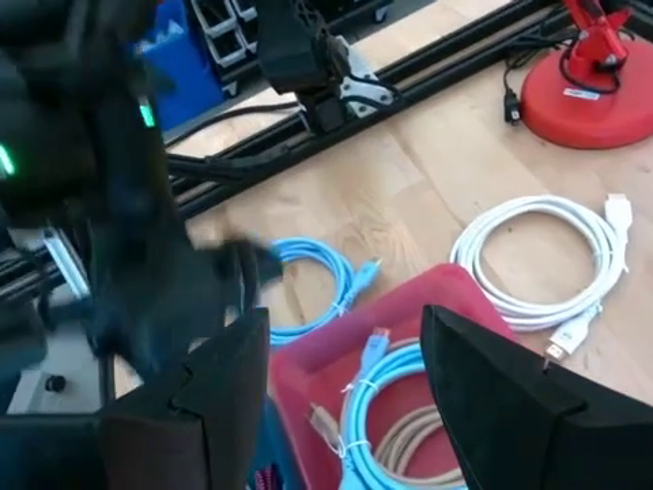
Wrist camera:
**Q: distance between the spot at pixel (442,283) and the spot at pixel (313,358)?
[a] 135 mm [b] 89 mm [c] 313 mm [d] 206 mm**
a

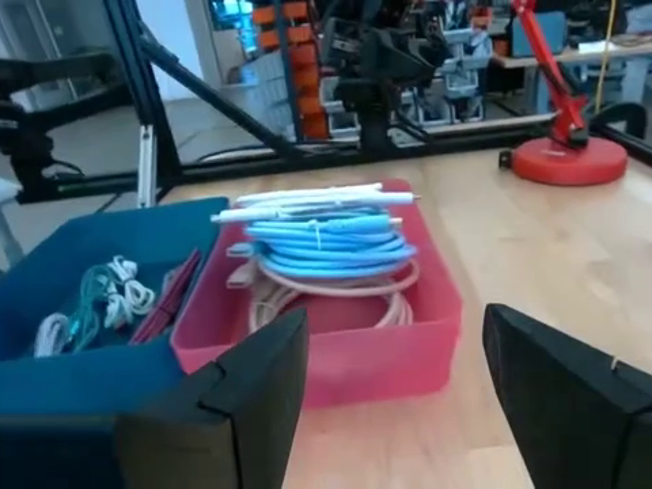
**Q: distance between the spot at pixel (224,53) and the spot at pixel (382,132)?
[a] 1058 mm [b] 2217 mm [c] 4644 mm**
c

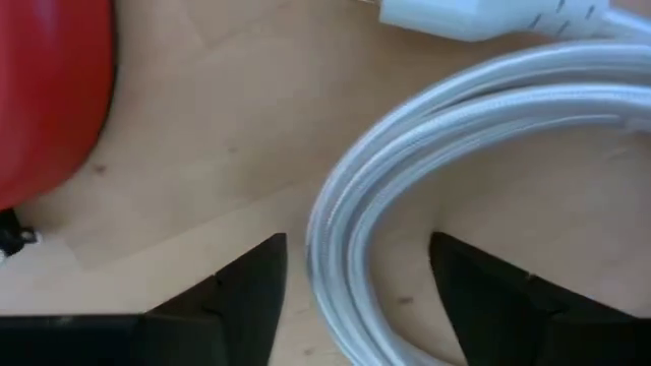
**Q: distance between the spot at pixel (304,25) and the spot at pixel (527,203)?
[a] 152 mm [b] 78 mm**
b

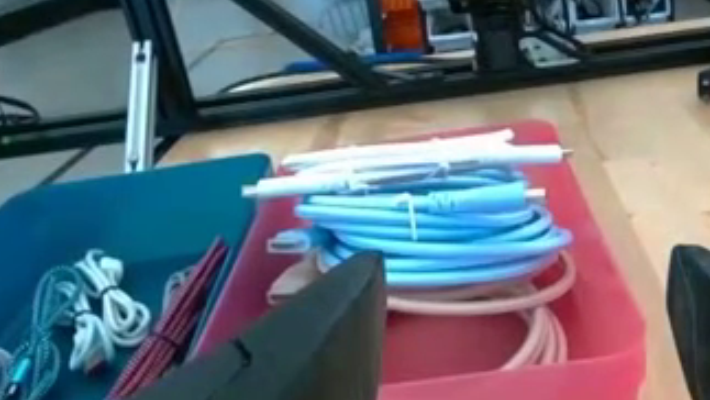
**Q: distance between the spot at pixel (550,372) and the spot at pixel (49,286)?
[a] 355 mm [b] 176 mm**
a

